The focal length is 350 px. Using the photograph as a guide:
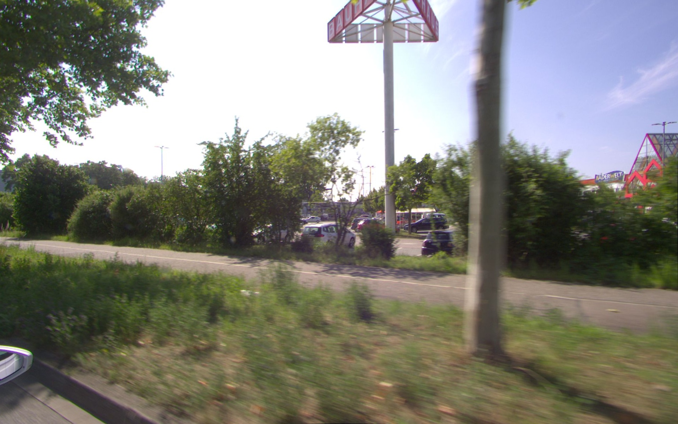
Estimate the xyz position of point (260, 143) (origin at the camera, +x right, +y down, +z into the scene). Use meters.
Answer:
(-3.58, -3.24, 15.68)

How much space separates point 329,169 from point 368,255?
4594mm

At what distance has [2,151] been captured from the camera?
21.1 m

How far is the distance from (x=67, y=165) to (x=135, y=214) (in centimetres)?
1507

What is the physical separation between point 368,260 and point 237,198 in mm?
7074

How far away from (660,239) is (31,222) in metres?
38.7

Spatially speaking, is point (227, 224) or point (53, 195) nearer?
point (227, 224)

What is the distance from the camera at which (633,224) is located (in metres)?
8.39

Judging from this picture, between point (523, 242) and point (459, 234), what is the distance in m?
2.10

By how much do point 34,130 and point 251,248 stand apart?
19.5 meters

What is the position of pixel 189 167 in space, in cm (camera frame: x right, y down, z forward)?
(-708, -230, 1633)

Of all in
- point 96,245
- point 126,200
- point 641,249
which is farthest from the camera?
point 126,200

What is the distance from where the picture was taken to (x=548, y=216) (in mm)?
8951

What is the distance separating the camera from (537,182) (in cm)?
954

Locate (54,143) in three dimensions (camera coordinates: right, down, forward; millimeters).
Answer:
(-10495, -2668, 12781)

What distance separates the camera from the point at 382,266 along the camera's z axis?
33.2ft

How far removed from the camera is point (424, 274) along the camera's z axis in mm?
8891

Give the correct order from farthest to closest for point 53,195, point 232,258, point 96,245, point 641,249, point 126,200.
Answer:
point 53,195, point 126,200, point 96,245, point 232,258, point 641,249

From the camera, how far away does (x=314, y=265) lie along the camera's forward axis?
10.3 metres

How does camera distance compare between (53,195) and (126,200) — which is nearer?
(126,200)

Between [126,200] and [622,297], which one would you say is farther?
[126,200]

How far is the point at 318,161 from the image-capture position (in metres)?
12.1

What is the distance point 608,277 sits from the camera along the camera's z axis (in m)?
7.62
